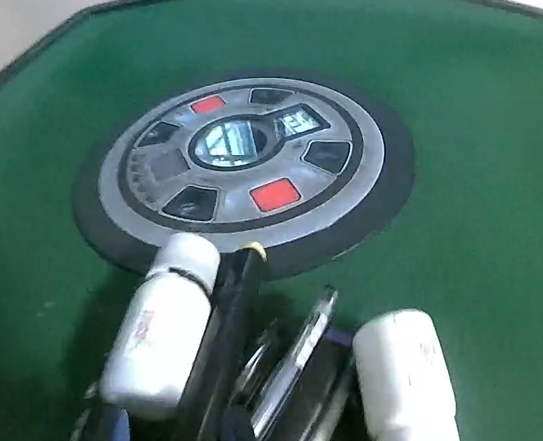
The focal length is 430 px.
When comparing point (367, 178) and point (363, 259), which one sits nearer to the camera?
point (363, 259)

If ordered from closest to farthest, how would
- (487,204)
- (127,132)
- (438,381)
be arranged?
1. (438,381)
2. (487,204)
3. (127,132)

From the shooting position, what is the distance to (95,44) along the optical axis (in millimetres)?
513

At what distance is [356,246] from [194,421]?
0.119 meters

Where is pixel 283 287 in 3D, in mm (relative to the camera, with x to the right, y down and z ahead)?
(6, 31, 199)

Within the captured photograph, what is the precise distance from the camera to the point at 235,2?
1.755 feet

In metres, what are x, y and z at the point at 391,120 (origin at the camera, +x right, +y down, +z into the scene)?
(0.086, -0.072, 0.287)

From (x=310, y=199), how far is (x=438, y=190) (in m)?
0.076

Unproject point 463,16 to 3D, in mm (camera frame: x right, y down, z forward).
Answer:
(246, -258, 446)

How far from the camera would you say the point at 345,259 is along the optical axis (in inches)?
8.16

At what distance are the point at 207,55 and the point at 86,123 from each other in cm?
14.0

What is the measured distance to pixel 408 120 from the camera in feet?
0.942

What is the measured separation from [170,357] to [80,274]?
0.342 feet

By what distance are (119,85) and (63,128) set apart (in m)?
0.076

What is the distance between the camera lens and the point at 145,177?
271 mm

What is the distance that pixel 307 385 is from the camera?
0.147m

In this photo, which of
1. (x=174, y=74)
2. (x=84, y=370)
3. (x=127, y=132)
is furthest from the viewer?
(x=174, y=74)

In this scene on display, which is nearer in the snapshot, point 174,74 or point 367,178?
point 367,178

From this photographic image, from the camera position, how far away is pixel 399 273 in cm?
19.8

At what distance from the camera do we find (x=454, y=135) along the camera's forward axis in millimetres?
273

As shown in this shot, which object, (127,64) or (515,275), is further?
(127,64)

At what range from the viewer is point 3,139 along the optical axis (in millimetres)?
363

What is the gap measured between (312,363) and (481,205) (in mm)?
143
